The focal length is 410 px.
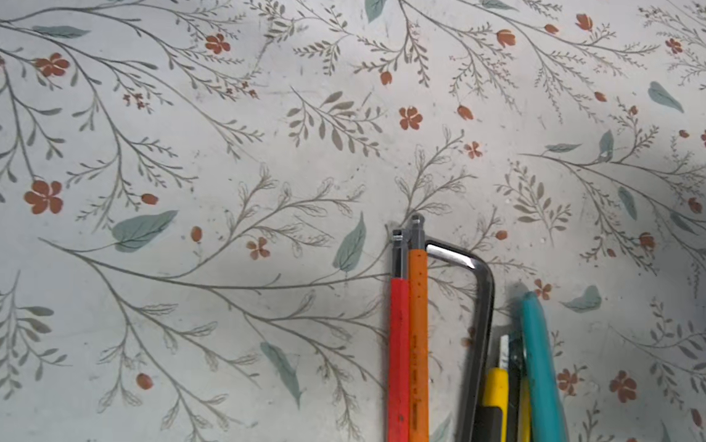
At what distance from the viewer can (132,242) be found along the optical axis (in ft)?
0.73

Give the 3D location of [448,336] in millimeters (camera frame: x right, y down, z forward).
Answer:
(54, 60, 228)

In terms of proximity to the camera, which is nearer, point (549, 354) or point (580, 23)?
point (549, 354)

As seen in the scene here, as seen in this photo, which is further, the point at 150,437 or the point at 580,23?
the point at 580,23

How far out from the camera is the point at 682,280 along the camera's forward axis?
262mm

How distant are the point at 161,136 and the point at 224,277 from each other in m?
0.09

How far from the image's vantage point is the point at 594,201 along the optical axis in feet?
0.90

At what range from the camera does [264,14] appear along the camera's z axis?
0.28 meters

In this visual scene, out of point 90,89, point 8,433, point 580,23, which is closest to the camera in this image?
point 8,433

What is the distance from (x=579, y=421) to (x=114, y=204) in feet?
0.91

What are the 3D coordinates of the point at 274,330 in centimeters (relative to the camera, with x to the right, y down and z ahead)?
(-4.0, 5.4, 21.6)

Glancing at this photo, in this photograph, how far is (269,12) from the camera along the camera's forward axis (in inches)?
11.27

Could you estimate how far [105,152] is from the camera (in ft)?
0.78

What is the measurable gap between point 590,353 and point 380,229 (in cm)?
14.1

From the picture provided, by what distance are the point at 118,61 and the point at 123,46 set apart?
10 millimetres

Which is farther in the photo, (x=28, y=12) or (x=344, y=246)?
(x=28, y=12)

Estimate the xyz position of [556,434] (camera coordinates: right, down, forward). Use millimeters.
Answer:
(101, 99, 198)

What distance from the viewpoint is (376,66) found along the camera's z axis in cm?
28.4

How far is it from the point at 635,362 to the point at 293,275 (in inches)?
8.16

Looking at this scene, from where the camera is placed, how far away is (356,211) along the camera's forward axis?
24.6 cm

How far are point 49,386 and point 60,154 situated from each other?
112mm

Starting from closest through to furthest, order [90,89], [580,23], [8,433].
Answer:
[8,433]
[90,89]
[580,23]

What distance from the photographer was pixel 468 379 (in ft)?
0.72
